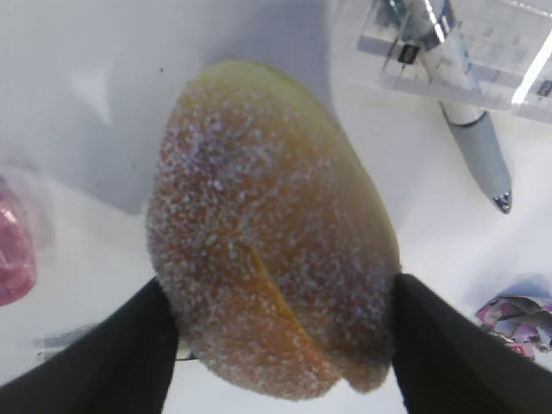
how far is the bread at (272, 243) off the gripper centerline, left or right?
Left: 0.3cm

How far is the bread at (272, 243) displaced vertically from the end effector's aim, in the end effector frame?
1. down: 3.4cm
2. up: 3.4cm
2

